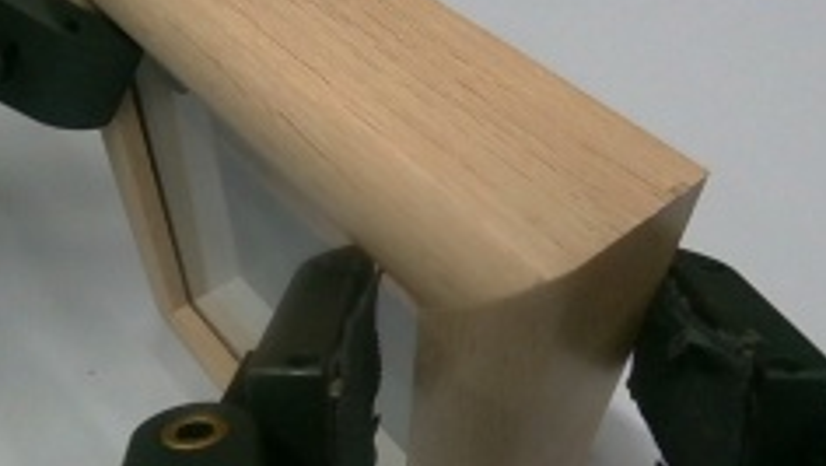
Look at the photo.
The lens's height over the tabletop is 173 mm.
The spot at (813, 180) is 0 mm above the tabletop.
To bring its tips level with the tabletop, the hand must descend 85 mm.
